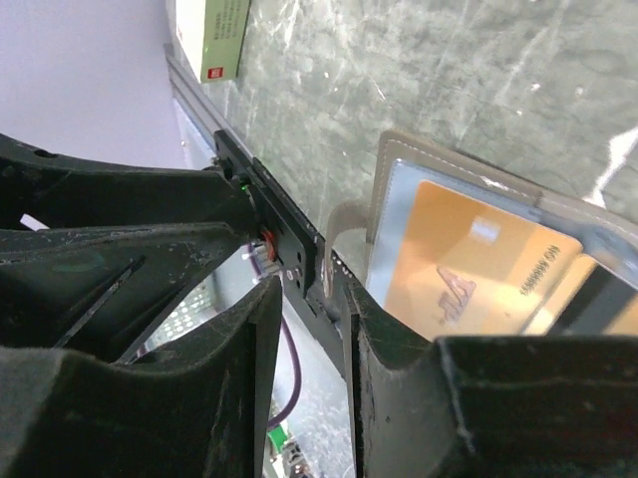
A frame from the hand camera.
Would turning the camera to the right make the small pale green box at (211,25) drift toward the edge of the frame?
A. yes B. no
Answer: A
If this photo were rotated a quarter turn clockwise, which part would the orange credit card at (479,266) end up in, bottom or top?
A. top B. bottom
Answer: B
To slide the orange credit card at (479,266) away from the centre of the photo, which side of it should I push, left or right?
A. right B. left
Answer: B
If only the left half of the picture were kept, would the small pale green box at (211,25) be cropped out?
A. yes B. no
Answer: B
